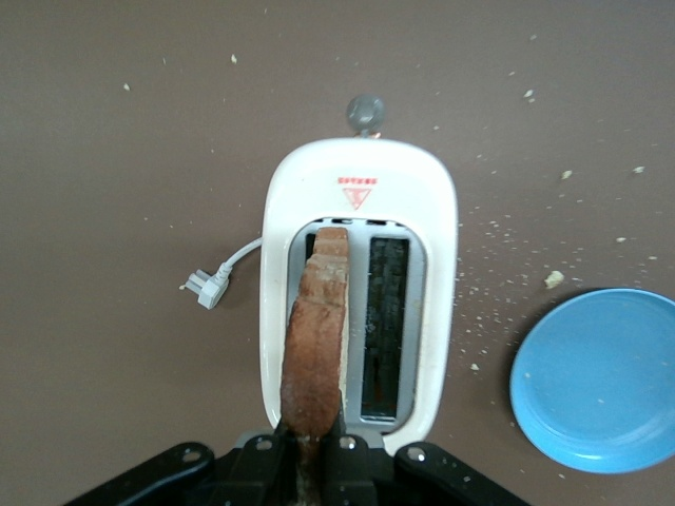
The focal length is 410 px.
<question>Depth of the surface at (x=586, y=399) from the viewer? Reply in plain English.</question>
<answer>I'd estimate 428 mm.</answer>
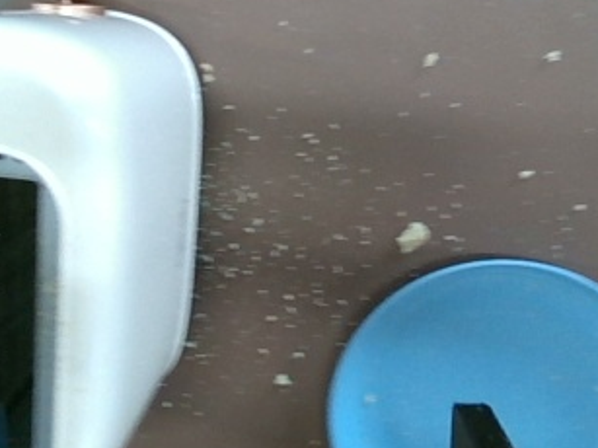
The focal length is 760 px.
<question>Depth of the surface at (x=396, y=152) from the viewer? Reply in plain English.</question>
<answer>I'd estimate 440 mm.</answer>
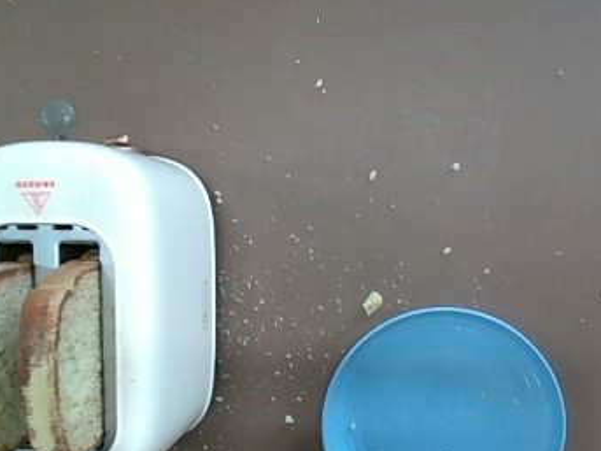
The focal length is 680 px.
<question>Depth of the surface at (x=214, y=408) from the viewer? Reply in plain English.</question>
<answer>I'd estimate 575 mm.</answer>
